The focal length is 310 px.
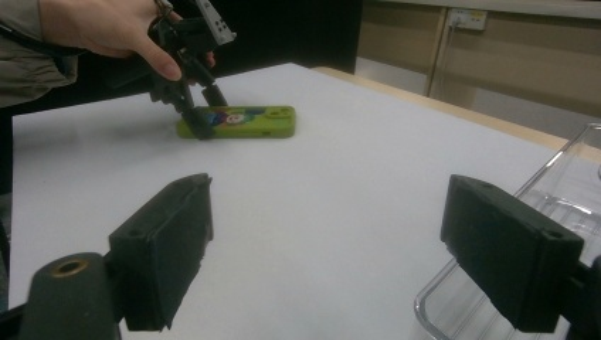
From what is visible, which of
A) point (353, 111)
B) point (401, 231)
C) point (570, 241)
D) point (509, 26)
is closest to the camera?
point (570, 241)

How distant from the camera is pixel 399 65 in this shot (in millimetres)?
1849

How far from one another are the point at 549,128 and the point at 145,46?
5.595 ft

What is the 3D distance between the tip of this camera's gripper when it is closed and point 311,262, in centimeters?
12.7

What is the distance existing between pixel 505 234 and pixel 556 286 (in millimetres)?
14

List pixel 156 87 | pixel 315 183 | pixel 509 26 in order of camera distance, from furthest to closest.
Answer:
pixel 509 26, pixel 156 87, pixel 315 183

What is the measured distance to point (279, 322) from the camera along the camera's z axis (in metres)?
0.185

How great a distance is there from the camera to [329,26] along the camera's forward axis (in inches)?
53.03

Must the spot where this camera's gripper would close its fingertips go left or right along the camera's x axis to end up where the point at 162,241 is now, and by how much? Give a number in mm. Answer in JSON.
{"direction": "left", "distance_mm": 38}

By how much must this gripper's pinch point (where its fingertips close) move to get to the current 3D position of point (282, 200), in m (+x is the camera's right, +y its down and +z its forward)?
(-0.025, 0.021, 0.173)

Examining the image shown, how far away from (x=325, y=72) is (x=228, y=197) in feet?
1.590

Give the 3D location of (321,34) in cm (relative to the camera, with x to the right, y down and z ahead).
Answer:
(8.9, -59.1, 133.9)

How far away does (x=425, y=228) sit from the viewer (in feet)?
0.828

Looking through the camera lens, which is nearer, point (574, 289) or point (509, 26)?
point (574, 289)

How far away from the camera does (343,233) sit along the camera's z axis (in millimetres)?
249

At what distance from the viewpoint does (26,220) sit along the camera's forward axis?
10.29 inches

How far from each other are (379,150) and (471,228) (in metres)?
0.283

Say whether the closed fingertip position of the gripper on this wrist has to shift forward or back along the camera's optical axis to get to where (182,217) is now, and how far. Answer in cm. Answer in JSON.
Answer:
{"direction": "back", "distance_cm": 3.8}

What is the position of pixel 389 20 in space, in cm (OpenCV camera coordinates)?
(51.4, -87.0, 178.0)

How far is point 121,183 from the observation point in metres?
0.306

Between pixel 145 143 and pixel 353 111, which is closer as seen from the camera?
pixel 145 143

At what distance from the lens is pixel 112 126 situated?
0.416m

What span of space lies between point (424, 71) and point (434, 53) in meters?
0.118

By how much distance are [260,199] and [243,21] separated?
99.0 centimetres

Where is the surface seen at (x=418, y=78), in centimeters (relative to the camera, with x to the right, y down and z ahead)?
(68.7, -53.3, 178.3)

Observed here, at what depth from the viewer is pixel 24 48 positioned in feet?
1.013

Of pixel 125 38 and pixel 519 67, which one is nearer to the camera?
pixel 125 38
